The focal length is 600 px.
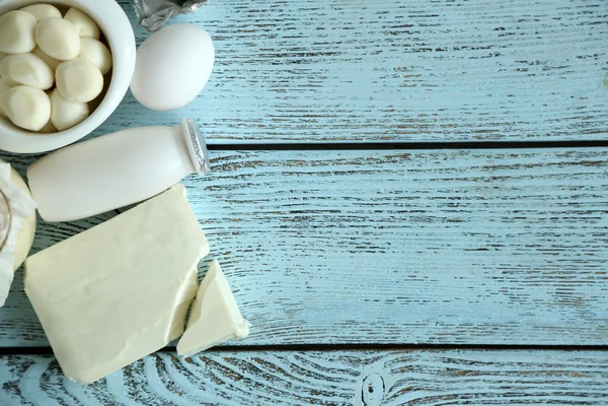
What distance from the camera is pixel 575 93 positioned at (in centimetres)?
46

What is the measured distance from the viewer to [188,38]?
1.30 ft

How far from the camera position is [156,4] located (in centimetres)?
43

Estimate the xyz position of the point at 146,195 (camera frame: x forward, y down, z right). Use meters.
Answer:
(0.41, -0.01, -0.11)

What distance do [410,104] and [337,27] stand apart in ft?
0.26

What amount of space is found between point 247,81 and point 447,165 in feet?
0.54

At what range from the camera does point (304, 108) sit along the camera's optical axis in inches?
17.9

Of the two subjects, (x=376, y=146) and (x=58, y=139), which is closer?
(x=58, y=139)

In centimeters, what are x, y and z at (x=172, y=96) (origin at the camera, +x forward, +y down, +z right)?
(40, -7, -9)

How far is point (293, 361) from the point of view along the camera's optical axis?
1.56ft

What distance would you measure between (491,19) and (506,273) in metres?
0.20

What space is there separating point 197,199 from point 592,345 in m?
0.33

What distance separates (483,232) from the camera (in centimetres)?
47

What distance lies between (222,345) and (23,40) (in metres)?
0.26

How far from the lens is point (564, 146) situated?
0.46 meters

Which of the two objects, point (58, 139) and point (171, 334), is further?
point (171, 334)

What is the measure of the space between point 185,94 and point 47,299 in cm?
18

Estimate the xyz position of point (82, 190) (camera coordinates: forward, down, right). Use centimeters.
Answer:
(40, -1, -15)

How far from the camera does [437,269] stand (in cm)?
47

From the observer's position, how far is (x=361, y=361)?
48cm
